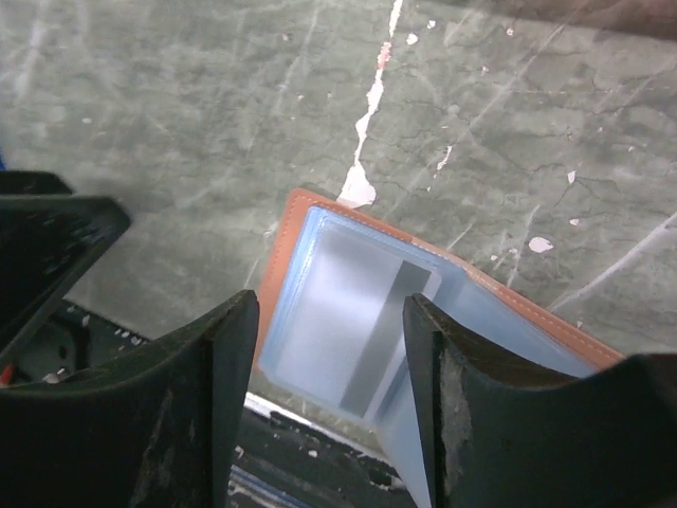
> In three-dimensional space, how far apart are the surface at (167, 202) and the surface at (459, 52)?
About 0.159 m.
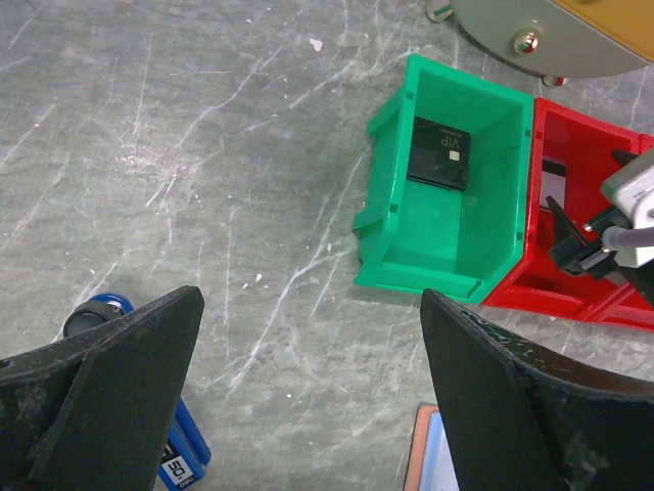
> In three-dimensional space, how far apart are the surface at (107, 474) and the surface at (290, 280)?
About 0.257 m.
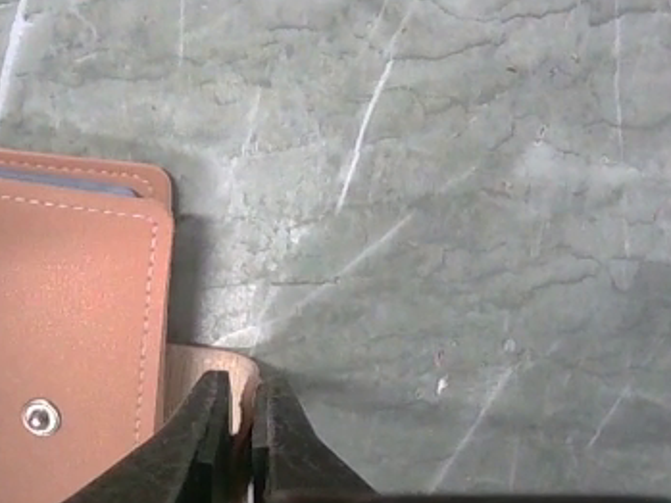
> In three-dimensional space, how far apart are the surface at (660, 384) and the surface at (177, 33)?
About 0.125 m.
